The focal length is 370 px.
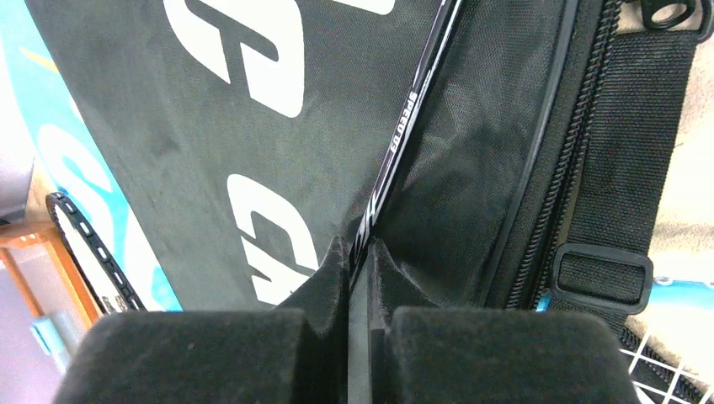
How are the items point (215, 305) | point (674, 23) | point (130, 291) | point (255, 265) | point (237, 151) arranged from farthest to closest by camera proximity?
point (130, 291)
point (215, 305)
point (255, 265)
point (237, 151)
point (674, 23)

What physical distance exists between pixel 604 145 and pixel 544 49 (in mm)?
30

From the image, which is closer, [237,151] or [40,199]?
[237,151]

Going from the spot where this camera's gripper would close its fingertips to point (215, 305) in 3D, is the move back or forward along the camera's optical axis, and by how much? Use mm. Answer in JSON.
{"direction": "forward", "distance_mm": 74}

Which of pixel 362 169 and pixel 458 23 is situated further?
pixel 362 169

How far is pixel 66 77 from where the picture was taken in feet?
0.649

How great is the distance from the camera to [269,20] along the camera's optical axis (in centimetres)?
12.5

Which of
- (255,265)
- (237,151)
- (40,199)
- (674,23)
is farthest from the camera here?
(40,199)

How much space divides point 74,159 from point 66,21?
4.16 inches

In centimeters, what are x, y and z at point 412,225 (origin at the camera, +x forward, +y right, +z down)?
(12.8, 1.7, 0.6)

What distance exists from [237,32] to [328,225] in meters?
0.079

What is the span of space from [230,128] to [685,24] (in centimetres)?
15.0

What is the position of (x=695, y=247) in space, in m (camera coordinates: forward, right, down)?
(0.098, 0.090, 0.011)

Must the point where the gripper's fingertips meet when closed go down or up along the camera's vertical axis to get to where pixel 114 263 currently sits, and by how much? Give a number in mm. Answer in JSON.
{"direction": "down", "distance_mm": 28}

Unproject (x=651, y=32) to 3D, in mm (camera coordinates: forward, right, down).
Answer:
(88, 70, -43)

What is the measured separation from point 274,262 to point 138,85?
10.4 centimetres

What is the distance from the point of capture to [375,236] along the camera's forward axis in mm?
135

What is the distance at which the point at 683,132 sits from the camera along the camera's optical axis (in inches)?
3.73

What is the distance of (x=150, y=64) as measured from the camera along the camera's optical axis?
159 millimetres

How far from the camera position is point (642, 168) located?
0.314ft

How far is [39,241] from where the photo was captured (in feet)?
1.074

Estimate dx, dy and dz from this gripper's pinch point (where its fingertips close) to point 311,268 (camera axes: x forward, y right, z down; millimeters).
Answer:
(17, -22, 12)

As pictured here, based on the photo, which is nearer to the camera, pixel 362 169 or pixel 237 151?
pixel 362 169

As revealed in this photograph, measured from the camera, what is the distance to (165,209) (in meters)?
0.203

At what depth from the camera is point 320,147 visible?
0.135 metres

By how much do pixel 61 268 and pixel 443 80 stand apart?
39.1cm

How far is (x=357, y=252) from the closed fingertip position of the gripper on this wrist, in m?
0.025
